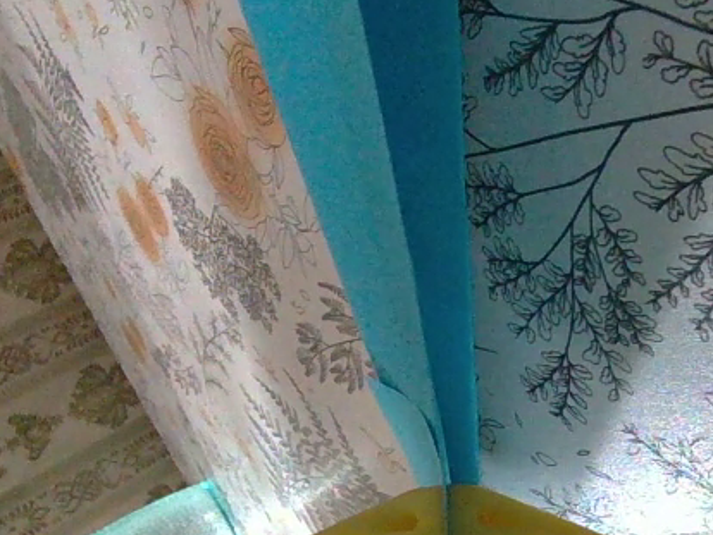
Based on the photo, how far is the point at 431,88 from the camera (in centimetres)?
10.1

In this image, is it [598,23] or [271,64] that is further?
[271,64]

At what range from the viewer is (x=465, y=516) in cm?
7.9

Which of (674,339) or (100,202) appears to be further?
(100,202)

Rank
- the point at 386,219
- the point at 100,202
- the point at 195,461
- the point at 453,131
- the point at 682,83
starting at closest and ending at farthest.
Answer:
the point at 682,83, the point at 453,131, the point at 386,219, the point at 100,202, the point at 195,461

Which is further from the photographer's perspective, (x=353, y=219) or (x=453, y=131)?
(x=353, y=219)

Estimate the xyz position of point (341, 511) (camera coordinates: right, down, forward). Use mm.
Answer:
(-6, 99, 275)

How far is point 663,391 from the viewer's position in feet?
0.32

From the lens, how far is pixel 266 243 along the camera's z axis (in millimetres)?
209

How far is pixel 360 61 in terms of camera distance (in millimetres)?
109

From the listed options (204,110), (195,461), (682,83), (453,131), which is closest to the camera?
(682,83)

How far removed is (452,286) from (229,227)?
0.433 feet

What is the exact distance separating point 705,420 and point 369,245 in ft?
0.24

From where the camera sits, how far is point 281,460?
31.7cm

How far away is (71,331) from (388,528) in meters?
0.69

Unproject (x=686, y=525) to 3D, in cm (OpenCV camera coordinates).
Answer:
(5.6, 4.4, 10.8)

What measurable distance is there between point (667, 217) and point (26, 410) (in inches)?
27.98

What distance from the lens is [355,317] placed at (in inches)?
6.62

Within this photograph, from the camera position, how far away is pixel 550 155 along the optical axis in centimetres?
9.7

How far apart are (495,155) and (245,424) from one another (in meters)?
0.27

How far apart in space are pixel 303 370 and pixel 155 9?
0.12 metres

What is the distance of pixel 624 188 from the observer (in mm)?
88

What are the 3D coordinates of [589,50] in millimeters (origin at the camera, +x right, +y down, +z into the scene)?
(30, -28, 84)
